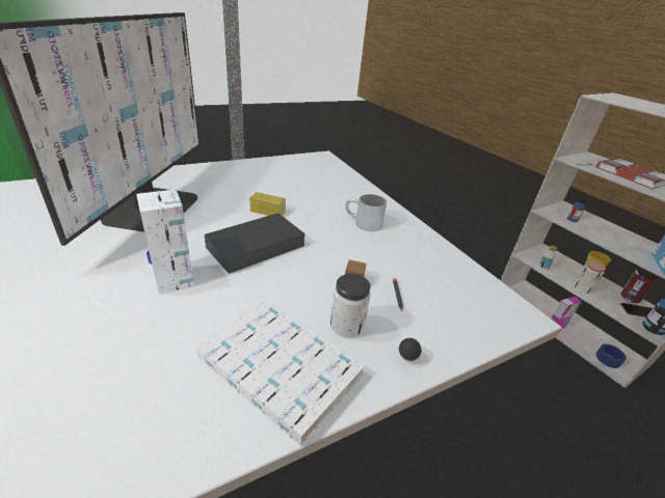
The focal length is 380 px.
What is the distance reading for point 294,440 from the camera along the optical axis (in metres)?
0.531

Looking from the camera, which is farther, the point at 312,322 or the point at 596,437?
the point at 596,437

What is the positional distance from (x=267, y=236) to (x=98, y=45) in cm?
49.9

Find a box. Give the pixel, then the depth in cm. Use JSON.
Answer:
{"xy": [254, 242], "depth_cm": 86.2}

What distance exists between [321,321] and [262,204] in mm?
435

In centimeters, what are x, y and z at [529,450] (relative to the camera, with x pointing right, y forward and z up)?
(70.0, 133.8, -71.8)

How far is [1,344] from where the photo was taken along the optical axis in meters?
0.619

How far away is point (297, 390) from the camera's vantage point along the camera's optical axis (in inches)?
22.38

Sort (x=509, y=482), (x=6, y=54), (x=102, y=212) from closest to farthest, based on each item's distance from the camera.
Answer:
1. (x=6, y=54)
2. (x=102, y=212)
3. (x=509, y=482)

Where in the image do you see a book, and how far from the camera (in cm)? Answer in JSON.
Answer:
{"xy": [282, 368], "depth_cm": 59.8}

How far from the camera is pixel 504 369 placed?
64.22 inches

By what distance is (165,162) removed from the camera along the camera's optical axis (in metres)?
1.034

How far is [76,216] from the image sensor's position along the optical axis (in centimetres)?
74.3

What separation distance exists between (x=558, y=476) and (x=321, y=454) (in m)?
0.804

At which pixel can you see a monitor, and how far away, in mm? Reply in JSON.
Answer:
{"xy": [100, 111], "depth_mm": 763}

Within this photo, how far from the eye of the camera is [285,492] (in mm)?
1158

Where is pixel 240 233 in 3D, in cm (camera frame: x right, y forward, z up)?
(-21.6, 88.5, 3.5)

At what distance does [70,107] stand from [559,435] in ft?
5.834

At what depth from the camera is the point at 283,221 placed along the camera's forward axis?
950 millimetres

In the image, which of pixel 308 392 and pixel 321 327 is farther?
pixel 321 327
